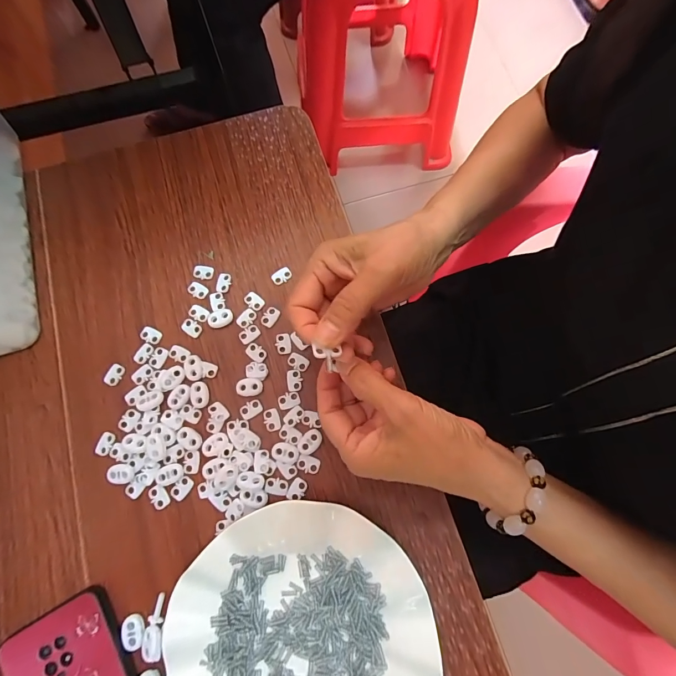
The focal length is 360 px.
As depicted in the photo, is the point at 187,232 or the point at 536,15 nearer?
the point at 187,232

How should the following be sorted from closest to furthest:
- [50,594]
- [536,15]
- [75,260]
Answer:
[50,594]
[75,260]
[536,15]

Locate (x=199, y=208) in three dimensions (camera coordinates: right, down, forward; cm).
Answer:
(-14.1, -13.2, 37.0)

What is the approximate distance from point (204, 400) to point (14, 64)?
1.438m

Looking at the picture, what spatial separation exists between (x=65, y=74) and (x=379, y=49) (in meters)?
1.013

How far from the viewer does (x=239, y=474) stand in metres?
0.298

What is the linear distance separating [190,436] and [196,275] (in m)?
0.148

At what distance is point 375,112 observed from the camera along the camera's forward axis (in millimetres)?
1124

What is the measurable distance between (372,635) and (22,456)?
1.050ft

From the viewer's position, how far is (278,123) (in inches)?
15.35

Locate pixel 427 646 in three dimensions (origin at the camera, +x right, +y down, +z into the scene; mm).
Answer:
(62, 214, 252)

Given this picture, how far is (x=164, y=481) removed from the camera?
299 millimetres

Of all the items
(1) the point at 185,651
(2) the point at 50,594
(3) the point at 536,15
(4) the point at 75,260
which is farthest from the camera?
(3) the point at 536,15

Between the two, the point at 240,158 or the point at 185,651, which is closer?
the point at 185,651

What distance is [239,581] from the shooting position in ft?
0.898

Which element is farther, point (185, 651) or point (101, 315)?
point (101, 315)

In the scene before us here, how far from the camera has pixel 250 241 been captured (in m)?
0.362

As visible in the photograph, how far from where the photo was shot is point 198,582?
26.5 cm

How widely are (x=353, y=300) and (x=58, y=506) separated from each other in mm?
302

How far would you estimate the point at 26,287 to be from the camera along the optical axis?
13.19 inches

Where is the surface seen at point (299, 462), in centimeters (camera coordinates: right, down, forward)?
(-3.2, 10.4, 30.4)

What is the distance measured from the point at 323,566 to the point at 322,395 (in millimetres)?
134

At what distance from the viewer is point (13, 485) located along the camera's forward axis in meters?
0.306
